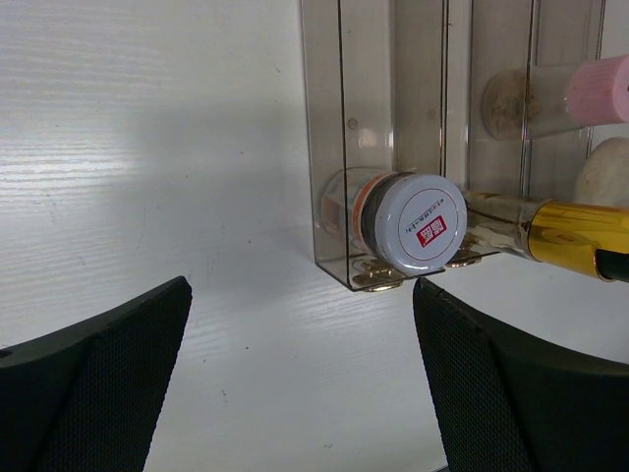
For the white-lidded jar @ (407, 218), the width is 6 cm.
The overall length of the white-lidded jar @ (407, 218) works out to 10 cm.
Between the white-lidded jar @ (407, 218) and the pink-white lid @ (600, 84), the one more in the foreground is the white-lidded jar.
